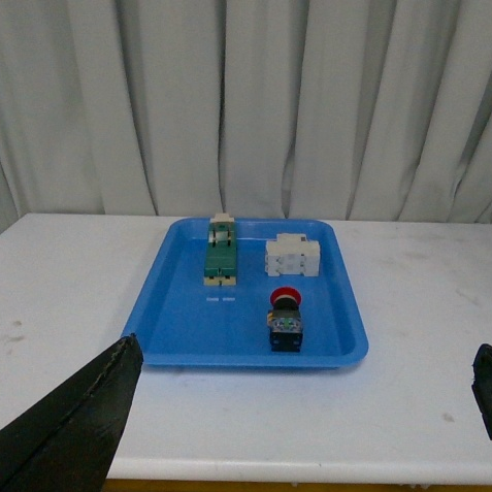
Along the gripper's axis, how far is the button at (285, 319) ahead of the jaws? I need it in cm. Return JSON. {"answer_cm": 28.3}
